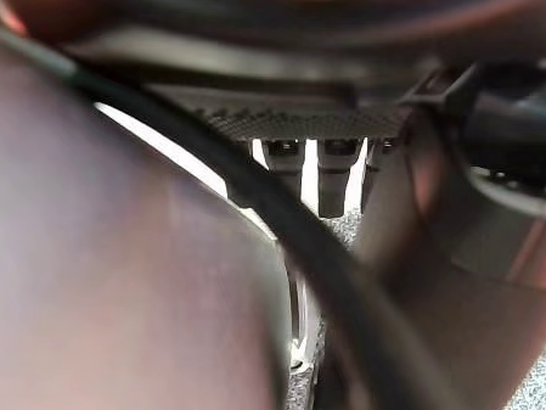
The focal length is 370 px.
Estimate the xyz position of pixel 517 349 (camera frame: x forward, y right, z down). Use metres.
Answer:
(0.063, 0.045, 0.027)

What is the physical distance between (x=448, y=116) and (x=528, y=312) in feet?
0.12

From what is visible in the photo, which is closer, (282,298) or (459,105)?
(459,105)

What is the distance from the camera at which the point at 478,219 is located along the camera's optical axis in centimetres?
5.5

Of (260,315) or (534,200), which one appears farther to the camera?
(260,315)

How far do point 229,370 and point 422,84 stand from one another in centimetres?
6.6

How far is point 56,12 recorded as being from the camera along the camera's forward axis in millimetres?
60

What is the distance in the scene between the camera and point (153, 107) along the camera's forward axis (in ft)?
0.22

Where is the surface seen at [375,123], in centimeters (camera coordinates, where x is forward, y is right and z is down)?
(7.3, 2.0, -1.6)

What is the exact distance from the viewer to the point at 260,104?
2.82 inches

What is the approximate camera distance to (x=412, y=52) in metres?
0.06

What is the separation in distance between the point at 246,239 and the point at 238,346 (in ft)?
0.08

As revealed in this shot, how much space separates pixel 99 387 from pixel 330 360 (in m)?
0.05

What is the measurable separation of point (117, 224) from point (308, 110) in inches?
1.54

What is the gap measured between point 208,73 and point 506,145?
0.171 feet

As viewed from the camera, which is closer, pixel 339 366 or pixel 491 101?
pixel 491 101

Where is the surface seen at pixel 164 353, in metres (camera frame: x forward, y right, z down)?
(0.066, -0.019, 0.026)

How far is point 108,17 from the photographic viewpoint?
59mm

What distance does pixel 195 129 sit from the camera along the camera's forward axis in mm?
67

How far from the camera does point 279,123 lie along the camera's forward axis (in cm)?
7.7

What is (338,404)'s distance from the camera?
8.4cm
